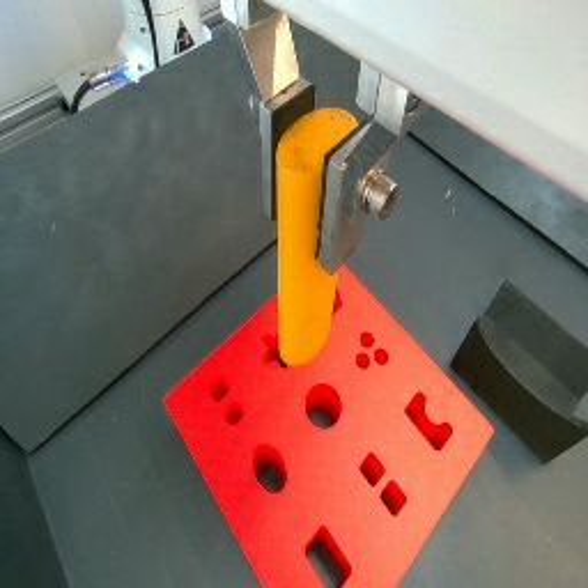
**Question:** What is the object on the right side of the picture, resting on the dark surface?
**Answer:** It is a dark block with a curved, scooped-out face.

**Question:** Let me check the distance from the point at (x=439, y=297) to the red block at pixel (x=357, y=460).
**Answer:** 22.6cm

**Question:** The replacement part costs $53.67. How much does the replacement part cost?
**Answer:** $53.67

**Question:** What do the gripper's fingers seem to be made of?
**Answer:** They seem to be made of metal.

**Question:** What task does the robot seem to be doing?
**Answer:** Inserting a peg into a board

